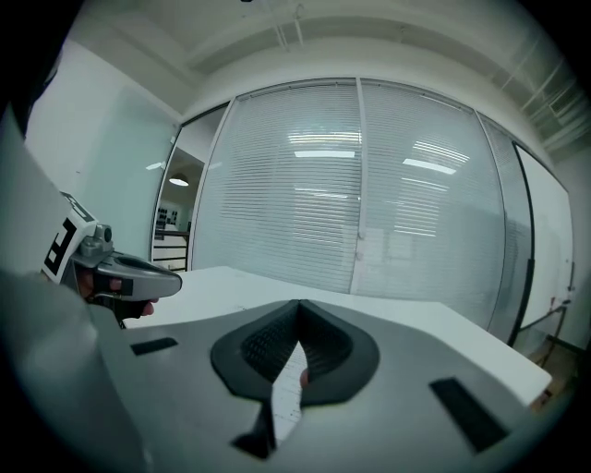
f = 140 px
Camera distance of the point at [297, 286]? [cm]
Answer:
approx. 65.0 centimeters
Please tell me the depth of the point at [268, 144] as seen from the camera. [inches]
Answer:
approx. 32.3 inches
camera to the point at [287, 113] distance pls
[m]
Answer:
approx. 0.817 meters
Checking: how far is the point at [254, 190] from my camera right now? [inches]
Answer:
approx. 31.6 inches
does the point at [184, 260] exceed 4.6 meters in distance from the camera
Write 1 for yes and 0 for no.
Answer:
0
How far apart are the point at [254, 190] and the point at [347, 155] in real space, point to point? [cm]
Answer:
approx. 57.2 centimeters
